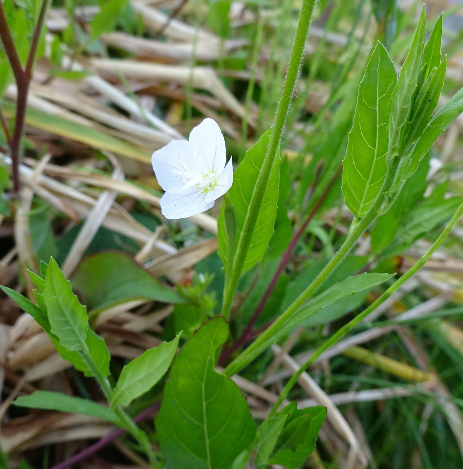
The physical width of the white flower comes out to 27 millimeters.
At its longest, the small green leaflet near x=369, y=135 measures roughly 41 millimeters.
